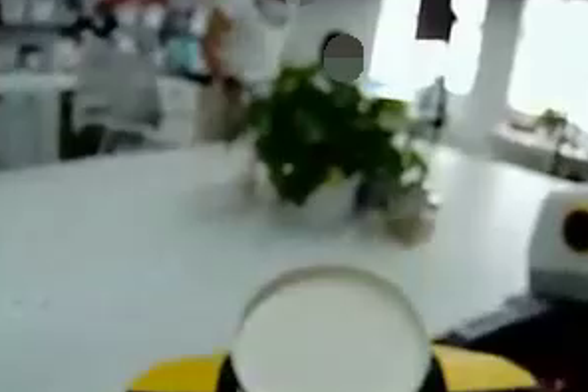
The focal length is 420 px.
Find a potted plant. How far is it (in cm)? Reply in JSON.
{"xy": [330, 144], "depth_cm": 77.0}
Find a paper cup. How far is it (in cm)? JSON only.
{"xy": [330, 353], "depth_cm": 10.2}
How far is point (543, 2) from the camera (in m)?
4.464
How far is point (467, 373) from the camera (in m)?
0.092
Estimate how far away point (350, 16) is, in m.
5.682
